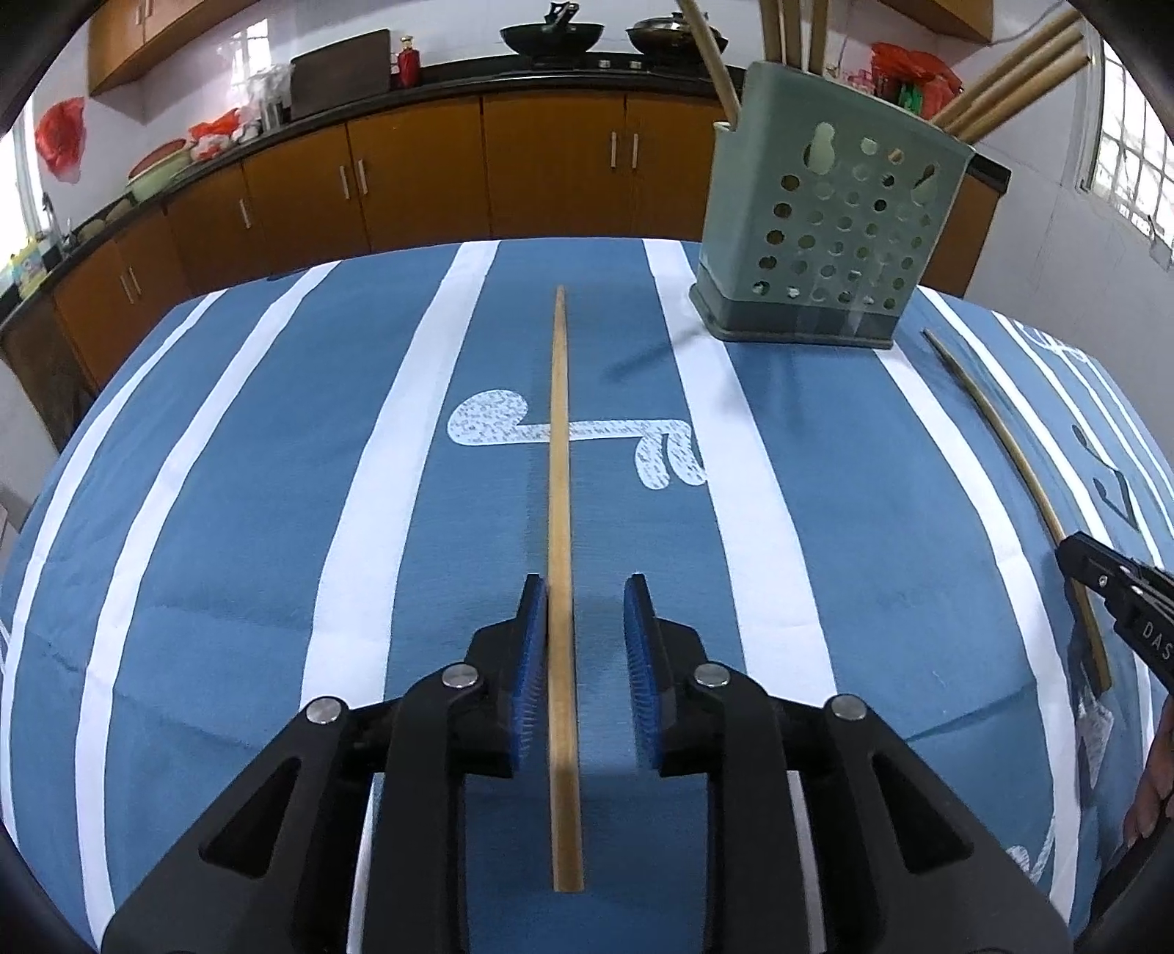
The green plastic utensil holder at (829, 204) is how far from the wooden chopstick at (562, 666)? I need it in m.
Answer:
My estimate is 0.219 m.
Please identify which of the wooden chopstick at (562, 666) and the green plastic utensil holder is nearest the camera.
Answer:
Pretty sure it's the wooden chopstick.
